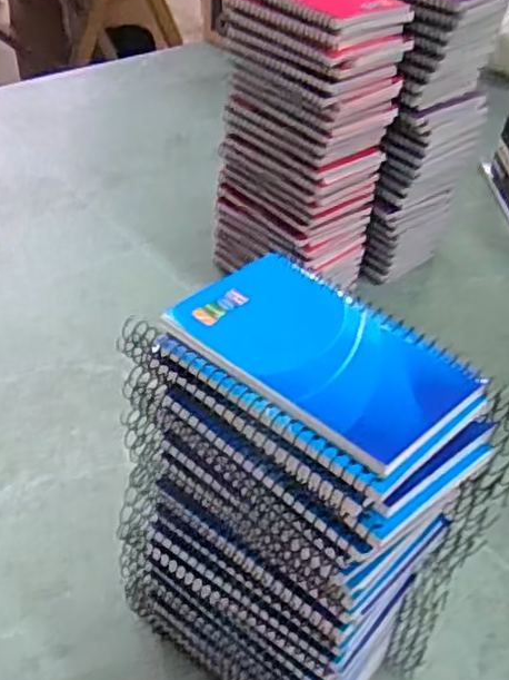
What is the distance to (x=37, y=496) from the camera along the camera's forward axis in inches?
22.52

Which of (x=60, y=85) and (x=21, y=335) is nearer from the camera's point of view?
(x=21, y=335)

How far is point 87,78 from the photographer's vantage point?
1.23 m

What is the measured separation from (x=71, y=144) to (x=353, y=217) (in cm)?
47.2

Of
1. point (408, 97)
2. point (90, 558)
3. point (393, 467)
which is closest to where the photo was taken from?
point (393, 467)

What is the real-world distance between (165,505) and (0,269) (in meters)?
0.48

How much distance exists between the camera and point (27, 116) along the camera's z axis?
3.628 feet

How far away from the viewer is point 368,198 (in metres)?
0.74

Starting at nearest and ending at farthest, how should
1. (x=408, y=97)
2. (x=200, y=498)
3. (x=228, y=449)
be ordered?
(x=228, y=449) < (x=200, y=498) < (x=408, y=97)

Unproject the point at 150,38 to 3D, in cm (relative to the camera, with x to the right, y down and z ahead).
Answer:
(-35.7, -102.9, 258.7)

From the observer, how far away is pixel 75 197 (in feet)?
3.02

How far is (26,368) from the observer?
26.90 inches

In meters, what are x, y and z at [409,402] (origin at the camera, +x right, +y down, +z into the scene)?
(0.066, 0.027, 0.317)

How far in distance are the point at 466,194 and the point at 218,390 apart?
76.9 centimetres

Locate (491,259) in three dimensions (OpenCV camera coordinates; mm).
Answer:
(279, -93, 890)

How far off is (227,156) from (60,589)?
44.4 cm

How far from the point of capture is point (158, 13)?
2518 millimetres

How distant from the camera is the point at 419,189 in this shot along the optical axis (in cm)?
75.5

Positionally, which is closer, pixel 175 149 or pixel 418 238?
pixel 418 238

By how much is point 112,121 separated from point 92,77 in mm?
204

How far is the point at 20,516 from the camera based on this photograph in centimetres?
55.6

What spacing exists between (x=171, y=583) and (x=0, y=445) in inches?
9.55

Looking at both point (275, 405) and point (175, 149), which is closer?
point (275, 405)
